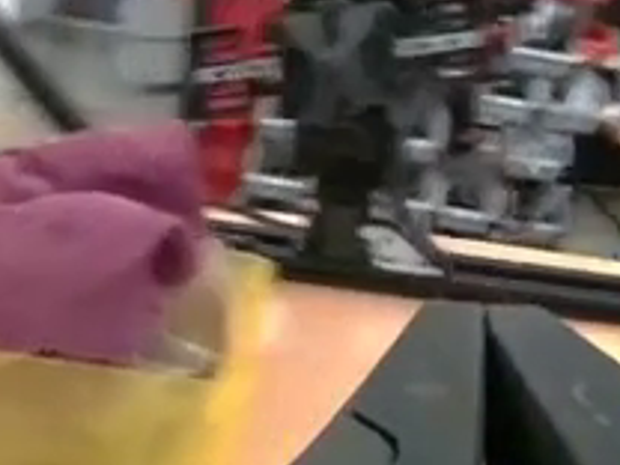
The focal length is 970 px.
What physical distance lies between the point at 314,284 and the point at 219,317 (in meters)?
0.228

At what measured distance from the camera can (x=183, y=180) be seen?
50.0 cm

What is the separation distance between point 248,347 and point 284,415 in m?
0.047

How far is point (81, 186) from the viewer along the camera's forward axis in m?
0.488

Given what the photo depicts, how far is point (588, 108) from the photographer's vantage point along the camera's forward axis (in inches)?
81.29

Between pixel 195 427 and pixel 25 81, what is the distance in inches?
15.17

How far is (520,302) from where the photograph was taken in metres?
0.742

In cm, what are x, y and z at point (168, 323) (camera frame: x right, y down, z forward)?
(-6.7, 4.3, 47.7)

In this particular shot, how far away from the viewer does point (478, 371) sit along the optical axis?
8.1 centimetres

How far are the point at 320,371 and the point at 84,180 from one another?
0.658 feet

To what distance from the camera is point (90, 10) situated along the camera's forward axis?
4.259m

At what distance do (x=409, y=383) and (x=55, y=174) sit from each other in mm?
433

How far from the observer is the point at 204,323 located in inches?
19.80

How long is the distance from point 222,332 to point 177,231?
10.3 cm

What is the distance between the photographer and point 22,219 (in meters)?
0.445

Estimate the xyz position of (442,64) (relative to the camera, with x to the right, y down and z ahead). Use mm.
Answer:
(83, -105, 590)

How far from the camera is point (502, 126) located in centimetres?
207.5

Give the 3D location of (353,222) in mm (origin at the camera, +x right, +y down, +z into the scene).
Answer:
(35, -9, 751)
